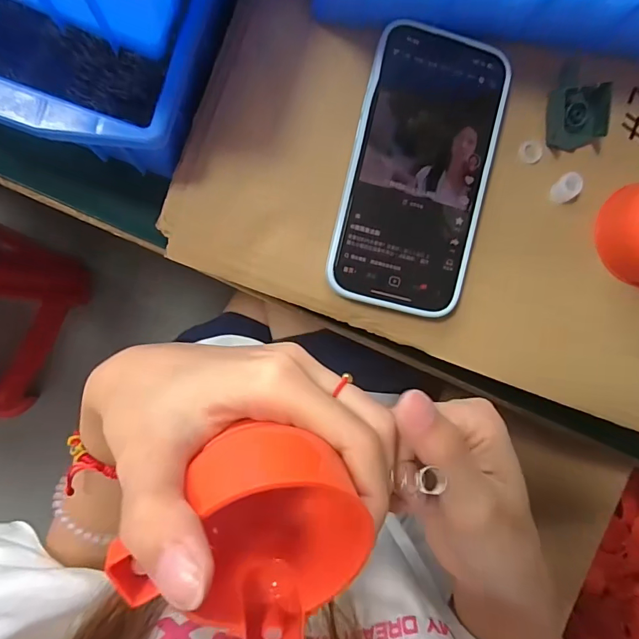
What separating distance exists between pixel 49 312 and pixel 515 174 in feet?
2.856

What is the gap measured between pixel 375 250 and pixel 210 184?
95mm

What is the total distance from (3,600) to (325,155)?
0.262 m

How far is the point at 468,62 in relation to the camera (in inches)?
9.28

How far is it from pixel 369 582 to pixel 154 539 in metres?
0.179

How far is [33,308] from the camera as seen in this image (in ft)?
2.647

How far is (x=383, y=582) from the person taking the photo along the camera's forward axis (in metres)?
0.242

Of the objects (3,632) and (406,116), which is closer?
(3,632)

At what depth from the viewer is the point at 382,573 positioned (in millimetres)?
246

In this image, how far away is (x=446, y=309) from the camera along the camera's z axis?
23.9cm

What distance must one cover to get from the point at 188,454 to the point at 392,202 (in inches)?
6.44

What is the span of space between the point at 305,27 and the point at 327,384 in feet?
0.639

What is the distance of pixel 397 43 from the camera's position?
230 millimetres

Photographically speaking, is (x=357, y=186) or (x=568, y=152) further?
(x=568, y=152)

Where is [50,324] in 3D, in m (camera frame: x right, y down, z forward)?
(-0.526, 0.009, 0.851)

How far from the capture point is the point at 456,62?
23.5 centimetres

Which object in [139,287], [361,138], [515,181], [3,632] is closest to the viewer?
[3,632]

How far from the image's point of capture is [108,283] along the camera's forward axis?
3.275 ft

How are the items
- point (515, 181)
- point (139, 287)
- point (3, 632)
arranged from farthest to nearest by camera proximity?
1. point (139, 287)
2. point (515, 181)
3. point (3, 632)

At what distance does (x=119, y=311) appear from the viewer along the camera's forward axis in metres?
1.018

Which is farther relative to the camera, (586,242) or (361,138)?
(586,242)

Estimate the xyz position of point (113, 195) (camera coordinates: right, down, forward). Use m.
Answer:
(-0.127, -0.076, 0.268)

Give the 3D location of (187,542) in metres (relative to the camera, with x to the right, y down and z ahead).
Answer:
(-0.033, 0.055, 0.107)
